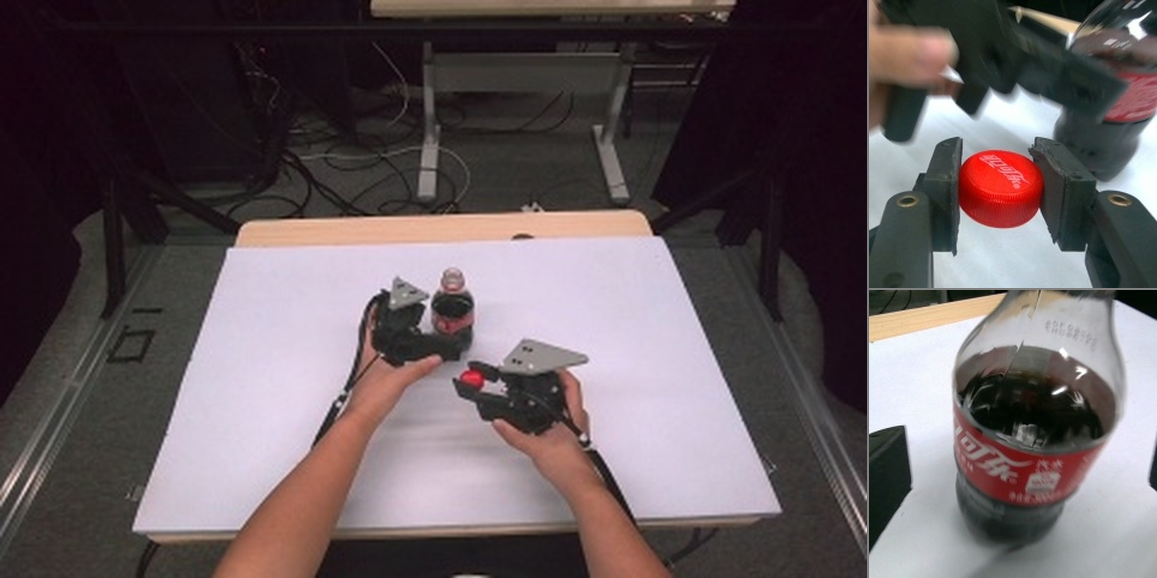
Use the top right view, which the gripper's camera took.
the red cap at (1001, 187) or the point at (920, 130) in front = The red cap at (1001, 187).
farther object (the point at (881, 197) | the point at (888, 217)) = The point at (881, 197).
depth excess of the point at (1031, 239) over the point at (958, 64) = 6.0 cm.
the point at (1030, 187) depth from viewpoint = 8.7 cm.
the point at (1105, 154) depth value = 18.8 cm.
